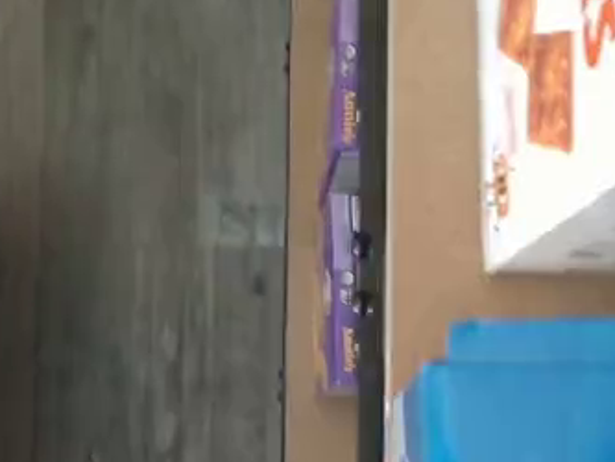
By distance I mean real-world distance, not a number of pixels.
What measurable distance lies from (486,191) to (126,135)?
791mm

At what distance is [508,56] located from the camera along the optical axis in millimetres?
296

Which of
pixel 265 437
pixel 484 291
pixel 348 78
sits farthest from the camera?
pixel 265 437

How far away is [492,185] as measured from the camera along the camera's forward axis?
12.64 inches

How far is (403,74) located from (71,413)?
0.75 metres

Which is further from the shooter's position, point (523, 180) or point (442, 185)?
point (442, 185)

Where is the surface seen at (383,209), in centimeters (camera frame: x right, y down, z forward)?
(2.4, -0.7, 35.4)

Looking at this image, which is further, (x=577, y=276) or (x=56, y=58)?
(x=56, y=58)

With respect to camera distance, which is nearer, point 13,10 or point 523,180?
point 523,180

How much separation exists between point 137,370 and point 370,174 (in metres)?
0.70

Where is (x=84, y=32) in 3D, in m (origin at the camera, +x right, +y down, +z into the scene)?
(-0.209, -0.186, 1.101)

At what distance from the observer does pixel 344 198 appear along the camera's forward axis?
31.63 inches

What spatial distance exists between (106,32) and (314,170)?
254 mm

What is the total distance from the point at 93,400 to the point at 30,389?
0.06m

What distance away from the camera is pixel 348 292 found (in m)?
0.79

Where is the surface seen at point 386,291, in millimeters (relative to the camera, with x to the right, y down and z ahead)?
(24, 18, 334)

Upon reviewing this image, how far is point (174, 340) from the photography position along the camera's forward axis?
1.04m

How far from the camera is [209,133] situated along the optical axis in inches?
42.86

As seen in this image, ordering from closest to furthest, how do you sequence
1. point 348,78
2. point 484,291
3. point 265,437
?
point 484,291 < point 348,78 < point 265,437

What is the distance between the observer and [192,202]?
42.28 inches

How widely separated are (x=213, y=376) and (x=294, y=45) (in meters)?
0.31

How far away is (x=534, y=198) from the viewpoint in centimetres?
27.6

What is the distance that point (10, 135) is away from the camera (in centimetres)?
107.6
